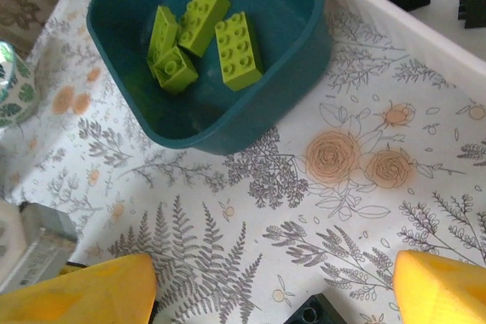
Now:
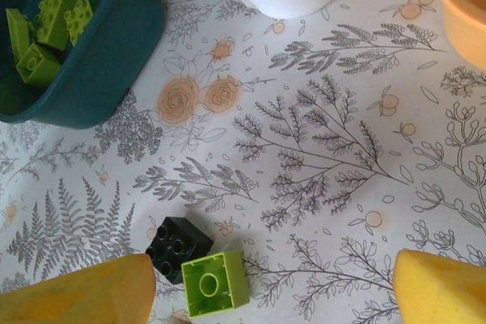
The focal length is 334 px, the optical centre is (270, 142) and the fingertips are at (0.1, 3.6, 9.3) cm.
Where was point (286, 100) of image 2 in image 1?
[476, 203]
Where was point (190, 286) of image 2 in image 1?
out of view
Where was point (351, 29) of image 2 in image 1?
out of view
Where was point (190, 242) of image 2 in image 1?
out of view
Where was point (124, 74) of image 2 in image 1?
[276, 114]
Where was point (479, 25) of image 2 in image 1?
out of view
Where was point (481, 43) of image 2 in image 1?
out of view
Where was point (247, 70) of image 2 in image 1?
[428, 150]
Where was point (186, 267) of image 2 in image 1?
out of view
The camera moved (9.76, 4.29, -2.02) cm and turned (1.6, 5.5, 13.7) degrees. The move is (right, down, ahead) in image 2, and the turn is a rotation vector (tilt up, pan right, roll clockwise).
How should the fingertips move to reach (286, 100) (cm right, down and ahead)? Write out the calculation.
In image 1: (476, 203)
Lens distortion: small
Corrected for the turn = (476, 203) rotated by (-1.6, -5.5, -13.7) degrees = (444, 165)
Disparity in x = 444 - 286 = 158 px
Pixels from centre = 444 - 270 = 174 px
Depth = (focal length × move right - pixels from centre × move ahead) / disparity = (334 × 9.76 - 174 × (-2.02)) / 158 = (3259.84 - (-351.48)) / 158 = 3611.32 / 158 = 22.9 cm
Right of the camera = (x - centre x) × depth / focal length = (286 - 270) × 22.9 / 334 = 1.1 cm
Down from the camera = (y - centre y) × depth / focal length = (100 - 142) × 22.9 / 334 = -2.9 cm
From the fingertips = (right, down, depth) - fingertips = (1.1, -2.9, 22.9) - (0.1, 3.6, 9.3) = (1.0, -6.5, 13.6) cm
Would closing now pinch that exact spot? no
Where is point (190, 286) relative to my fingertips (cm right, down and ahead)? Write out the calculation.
In image 1: out of view, so can't triangulate
Estimated depth ≈ 19.8 cm
Right of the camera = (x - centre x) × depth / focal length = (190 - 270) × 19.8 / 334 = -4.7 cm
Down from the camera = (y - centre y) × depth / focal length = (286 - 142) × 19.8 / 334 = 8.5 cm
From the fingertips = (right, down, depth) - fingertips = (-4.7, 8.5, 19.8) - (0.1, 3.6, 9.3) = (-4.8, 4.9, 10.5) cm
Would closing now pinch that exact spot? no
